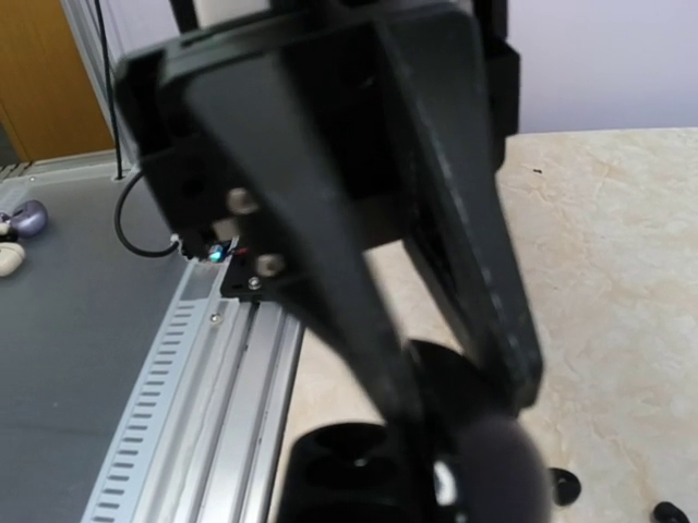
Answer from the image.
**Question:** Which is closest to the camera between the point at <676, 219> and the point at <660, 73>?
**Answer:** Comparing how far the point at <676, 219> and the point at <660, 73> are from the camera, the nearer is the point at <676, 219>.

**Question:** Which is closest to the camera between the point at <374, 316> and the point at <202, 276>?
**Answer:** Comparing how far the point at <374, 316> and the point at <202, 276> are from the camera, the nearer is the point at <374, 316>.

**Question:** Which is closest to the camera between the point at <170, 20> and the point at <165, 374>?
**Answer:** Comparing how far the point at <170, 20> and the point at <165, 374> are from the camera, the nearer is the point at <165, 374>.

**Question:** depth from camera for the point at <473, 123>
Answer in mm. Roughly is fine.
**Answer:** The point at <473, 123> sits 101 mm from the camera.

